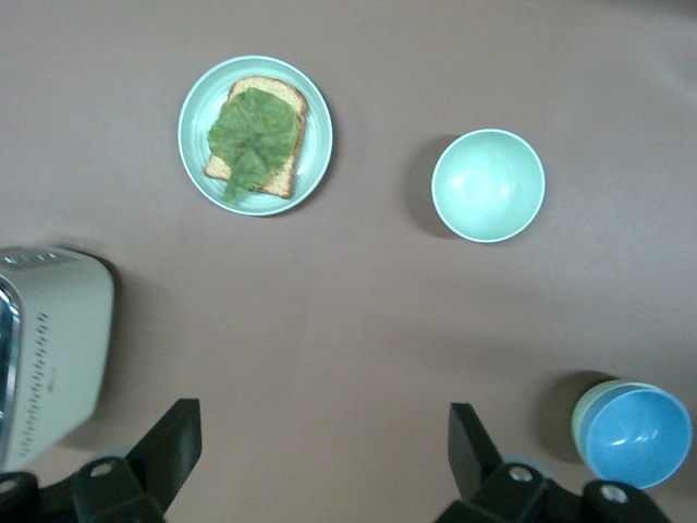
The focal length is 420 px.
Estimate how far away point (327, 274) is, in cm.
57.8
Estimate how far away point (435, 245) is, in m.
0.568
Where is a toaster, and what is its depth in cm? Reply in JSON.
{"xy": [57, 291], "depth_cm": 47.2}
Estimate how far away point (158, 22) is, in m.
0.547
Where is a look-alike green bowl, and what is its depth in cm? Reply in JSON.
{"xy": [487, 185], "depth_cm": 54.6}
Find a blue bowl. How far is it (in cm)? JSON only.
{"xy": [633, 435], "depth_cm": 56.5}
